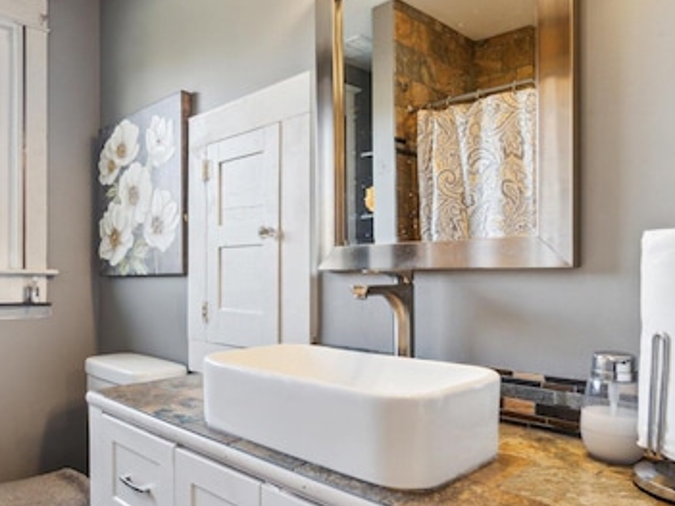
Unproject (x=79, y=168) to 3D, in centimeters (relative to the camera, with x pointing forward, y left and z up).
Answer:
(214, 111, 36)

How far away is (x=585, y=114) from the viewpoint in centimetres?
106

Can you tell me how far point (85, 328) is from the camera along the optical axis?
211cm

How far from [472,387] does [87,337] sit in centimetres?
181

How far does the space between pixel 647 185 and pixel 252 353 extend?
785 millimetres

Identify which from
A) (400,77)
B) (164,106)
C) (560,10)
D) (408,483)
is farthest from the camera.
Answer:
(164,106)

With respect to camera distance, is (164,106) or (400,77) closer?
(400,77)

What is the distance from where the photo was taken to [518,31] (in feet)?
3.67

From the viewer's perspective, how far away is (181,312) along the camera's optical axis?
5.90 feet

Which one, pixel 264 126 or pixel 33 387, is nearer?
pixel 264 126

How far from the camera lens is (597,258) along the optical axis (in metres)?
1.03

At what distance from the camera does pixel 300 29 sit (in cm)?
149

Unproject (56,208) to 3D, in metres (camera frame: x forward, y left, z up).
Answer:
(2.05, 1.16, 0.19)

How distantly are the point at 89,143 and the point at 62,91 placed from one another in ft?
0.76

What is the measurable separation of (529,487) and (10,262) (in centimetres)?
194

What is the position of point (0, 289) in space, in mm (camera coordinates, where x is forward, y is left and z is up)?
(1844, 1290, -138)

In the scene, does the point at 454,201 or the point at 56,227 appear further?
the point at 56,227

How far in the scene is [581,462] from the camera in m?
0.89

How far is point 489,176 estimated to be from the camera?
115cm

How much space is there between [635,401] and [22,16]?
7.56 feet

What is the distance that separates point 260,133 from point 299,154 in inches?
6.6

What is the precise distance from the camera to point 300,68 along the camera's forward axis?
1.48 metres

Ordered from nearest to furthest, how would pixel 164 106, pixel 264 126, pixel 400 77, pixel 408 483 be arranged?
pixel 408 483 < pixel 400 77 < pixel 264 126 < pixel 164 106
